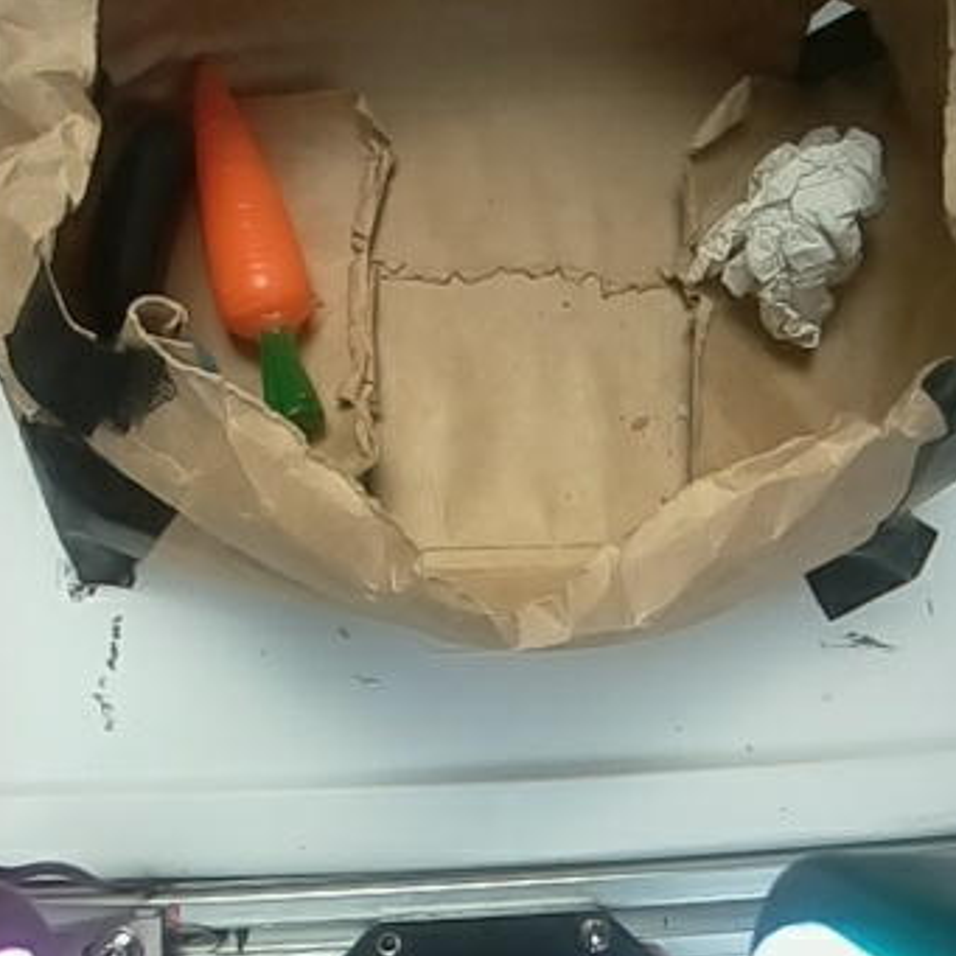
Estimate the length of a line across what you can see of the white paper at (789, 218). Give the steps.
Actual span ≈ 3.5 cm
Edge pixels: (749, 197), (859, 254)
Span in the image = √((859 − 749)² + (254 − 197)²) = 124 px
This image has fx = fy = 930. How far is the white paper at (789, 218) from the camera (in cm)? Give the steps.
Distance = focal length × actual span ÷ span in the image = 930 × 3.5 ÷ 124 = 26.2 cm
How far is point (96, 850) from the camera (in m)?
0.29
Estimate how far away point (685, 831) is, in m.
0.28
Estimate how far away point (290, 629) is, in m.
0.29
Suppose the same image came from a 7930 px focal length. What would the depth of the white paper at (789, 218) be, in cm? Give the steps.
Distance = focal length × actual span ÷ span in the image = 7930 × 3.5 ÷ 124 = 223.8 cm
